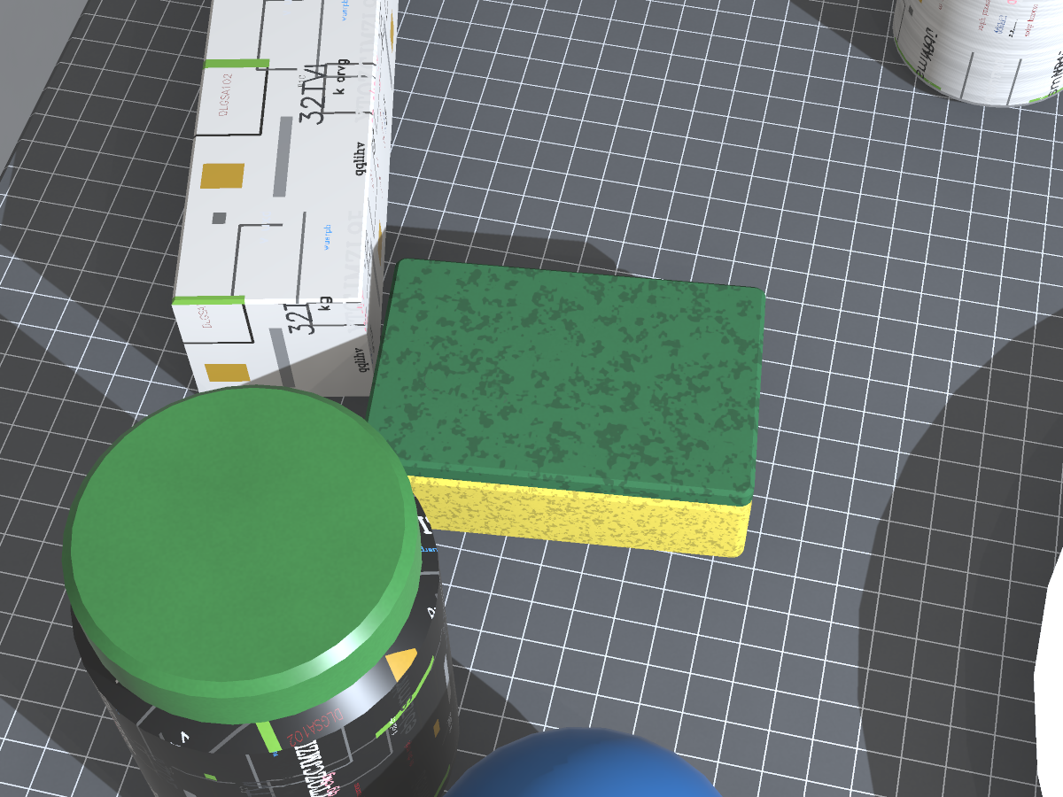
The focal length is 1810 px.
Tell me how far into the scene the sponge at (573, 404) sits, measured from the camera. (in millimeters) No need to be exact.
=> I'd say 402 mm.
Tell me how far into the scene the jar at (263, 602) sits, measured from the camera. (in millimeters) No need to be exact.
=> I'd say 303 mm.
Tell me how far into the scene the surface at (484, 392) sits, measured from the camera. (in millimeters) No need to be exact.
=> I'd say 404 mm.
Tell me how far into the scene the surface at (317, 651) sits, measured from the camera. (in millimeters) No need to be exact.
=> I'd say 298 mm.
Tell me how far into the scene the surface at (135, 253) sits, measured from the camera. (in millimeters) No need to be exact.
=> I'd say 465 mm.
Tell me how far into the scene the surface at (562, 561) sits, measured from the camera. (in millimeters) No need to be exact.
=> I'd say 415 mm.
